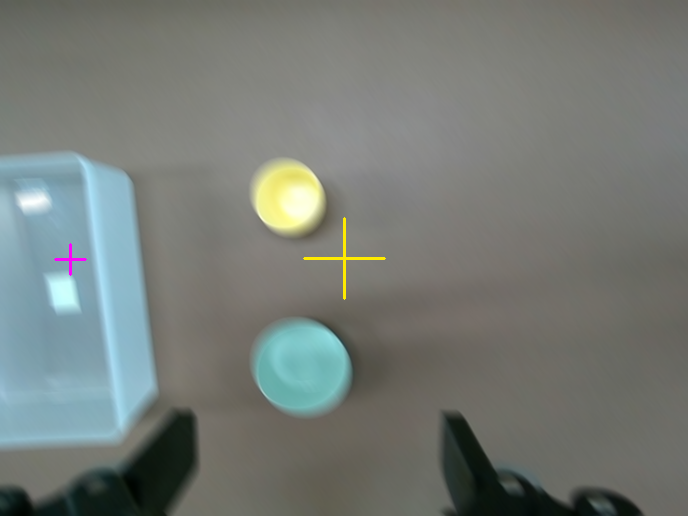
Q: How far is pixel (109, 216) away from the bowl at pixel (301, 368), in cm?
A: 30.2 centimetres
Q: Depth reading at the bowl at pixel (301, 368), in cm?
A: 56.8 centimetres
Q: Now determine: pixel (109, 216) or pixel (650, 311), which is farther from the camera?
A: Pixel (650, 311)
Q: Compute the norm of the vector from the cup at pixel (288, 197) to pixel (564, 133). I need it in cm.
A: 35.4 centimetres
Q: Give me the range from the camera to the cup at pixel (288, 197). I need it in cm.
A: 52.7 centimetres
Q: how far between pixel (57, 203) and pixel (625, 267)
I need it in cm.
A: 75.0 centimetres
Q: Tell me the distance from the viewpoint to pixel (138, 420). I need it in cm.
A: 58.8 centimetres
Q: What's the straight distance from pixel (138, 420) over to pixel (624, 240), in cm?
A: 70.6 centimetres
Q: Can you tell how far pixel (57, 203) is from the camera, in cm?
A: 54.3 centimetres
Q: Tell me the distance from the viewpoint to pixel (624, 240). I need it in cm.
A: 53.6 centimetres
